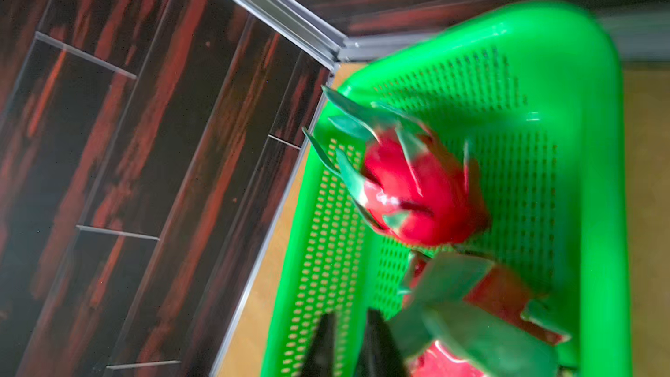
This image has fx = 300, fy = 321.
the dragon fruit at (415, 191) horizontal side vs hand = right
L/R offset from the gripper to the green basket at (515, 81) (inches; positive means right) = 5.3
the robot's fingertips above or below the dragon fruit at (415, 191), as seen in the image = below
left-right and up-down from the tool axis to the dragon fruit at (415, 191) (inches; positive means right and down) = [2.1, 1.4]
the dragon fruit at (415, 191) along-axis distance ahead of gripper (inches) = 5.2
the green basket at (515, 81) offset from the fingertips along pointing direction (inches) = 6.9
